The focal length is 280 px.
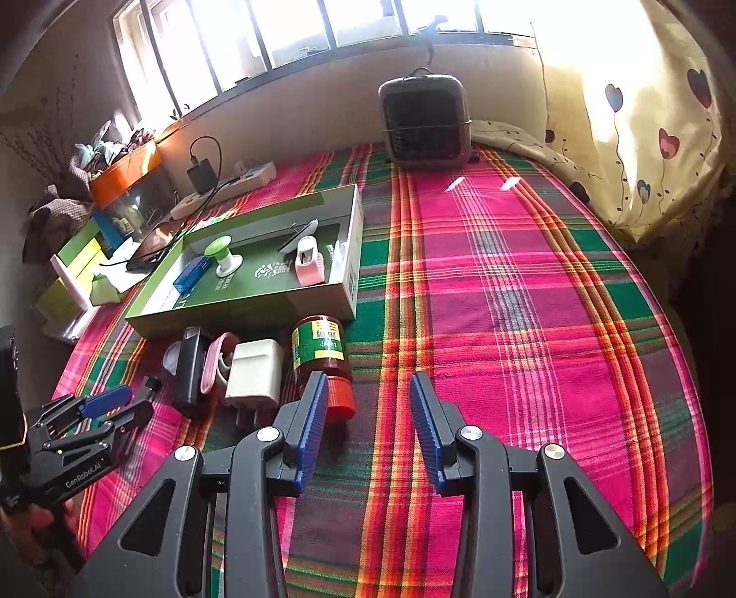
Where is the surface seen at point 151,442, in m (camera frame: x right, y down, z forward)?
(-0.168, 0.104, 0.155)

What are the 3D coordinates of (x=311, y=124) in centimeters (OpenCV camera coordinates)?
(-11.2, -37.5, 48.3)

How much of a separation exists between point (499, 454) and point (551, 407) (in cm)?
8.2

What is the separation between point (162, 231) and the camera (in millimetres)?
425

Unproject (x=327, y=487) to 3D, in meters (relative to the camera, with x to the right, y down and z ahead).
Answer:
(-0.019, 0.091, 0.122)

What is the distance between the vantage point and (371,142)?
0.498 metres

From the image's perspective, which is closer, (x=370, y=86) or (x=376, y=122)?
(x=370, y=86)

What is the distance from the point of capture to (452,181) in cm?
31.2

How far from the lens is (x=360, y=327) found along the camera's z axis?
0.189m

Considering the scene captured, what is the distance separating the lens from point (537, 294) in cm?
17.1

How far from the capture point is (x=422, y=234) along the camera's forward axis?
245 mm

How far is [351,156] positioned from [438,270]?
0.363m

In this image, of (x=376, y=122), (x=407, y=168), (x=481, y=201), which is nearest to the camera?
(x=481, y=201)

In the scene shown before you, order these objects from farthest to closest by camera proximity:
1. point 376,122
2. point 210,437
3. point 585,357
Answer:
point 376,122 > point 210,437 > point 585,357

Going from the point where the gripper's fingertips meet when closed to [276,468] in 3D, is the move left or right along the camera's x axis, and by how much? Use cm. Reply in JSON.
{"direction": "left", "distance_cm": 2.6}

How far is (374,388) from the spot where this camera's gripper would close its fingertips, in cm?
2.9

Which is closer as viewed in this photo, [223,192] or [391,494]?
[391,494]

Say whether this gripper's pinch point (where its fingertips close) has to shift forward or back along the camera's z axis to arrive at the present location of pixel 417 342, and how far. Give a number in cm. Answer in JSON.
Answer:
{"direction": "forward", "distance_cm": 4.2}

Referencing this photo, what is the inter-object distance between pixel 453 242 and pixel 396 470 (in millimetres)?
182

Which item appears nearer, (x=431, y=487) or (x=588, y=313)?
(x=431, y=487)

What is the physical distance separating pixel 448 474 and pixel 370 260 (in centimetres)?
19.1

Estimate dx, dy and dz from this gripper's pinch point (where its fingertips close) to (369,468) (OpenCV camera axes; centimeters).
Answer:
(0.1, 4.4, -0.4)

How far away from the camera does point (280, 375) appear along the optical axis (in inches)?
6.62

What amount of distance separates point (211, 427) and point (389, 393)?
0.398ft

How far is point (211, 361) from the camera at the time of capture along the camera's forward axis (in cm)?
16.5

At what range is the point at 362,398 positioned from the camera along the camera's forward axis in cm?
15.4

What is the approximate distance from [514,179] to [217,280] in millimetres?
369
